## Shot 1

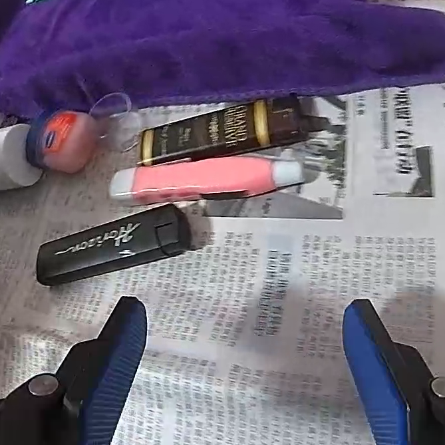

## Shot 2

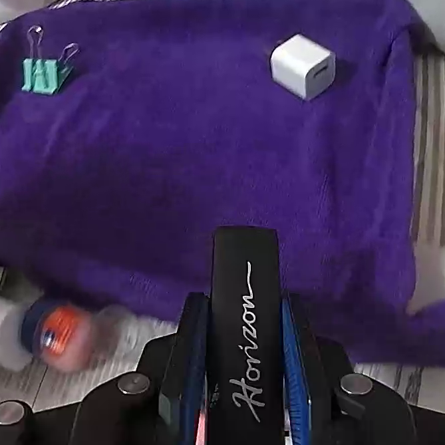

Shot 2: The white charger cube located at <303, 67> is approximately 0.04 m in width.
